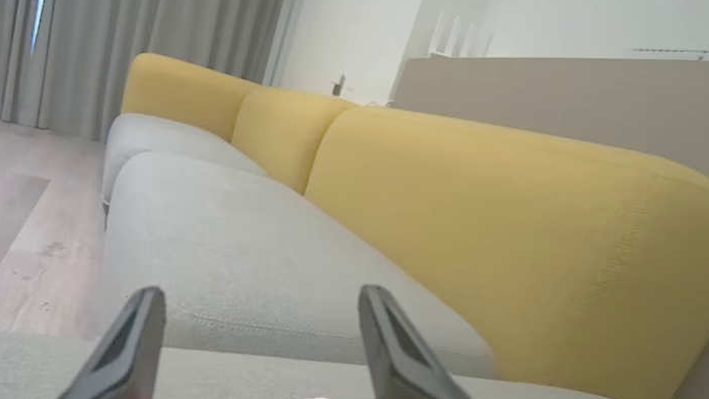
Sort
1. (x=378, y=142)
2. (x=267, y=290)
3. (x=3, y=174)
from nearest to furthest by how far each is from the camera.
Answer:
(x=267, y=290)
(x=378, y=142)
(x=3, y=174)

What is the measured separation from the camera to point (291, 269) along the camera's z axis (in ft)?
2.388

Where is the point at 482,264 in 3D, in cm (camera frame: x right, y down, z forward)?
(22.4, 11.9, 93.3)

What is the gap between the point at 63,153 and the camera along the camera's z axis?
99.64 inches

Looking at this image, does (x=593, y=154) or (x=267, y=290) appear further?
(x=593, y=154)

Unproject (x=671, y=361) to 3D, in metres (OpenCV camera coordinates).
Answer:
(0.501, 0.261, 0.852)

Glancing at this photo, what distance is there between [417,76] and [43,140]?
214.8 centimetres

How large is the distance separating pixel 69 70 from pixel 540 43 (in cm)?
275.9

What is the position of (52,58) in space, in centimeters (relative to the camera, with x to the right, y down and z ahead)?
(-192.0, -92.5, 299.4)

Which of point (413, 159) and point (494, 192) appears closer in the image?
point (494, 192)

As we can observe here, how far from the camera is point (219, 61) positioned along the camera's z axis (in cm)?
345.3

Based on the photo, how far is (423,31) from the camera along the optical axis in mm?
1994

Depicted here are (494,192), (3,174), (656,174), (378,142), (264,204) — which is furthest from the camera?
(3,174)

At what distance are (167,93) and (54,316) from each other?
5.980ft

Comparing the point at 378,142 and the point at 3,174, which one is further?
the point at 3,174

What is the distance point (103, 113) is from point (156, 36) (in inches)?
24.46

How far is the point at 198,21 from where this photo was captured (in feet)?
10.973

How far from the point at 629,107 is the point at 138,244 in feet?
3.366

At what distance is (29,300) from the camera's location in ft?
3.327

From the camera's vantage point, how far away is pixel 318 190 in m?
1.629

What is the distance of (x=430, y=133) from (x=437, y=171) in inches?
5.24

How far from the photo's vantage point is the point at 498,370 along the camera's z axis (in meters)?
0.807

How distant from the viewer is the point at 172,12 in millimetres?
3266
